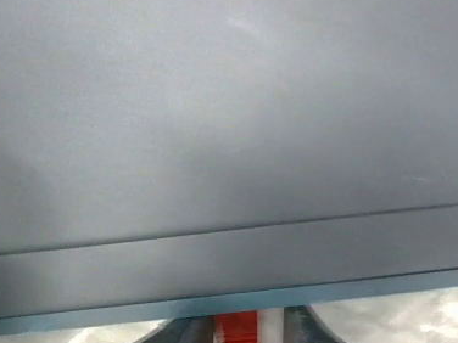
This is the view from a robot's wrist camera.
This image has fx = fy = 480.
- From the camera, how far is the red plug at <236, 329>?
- 14.4 cm.
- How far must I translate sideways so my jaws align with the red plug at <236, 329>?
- 0.3 cm left.
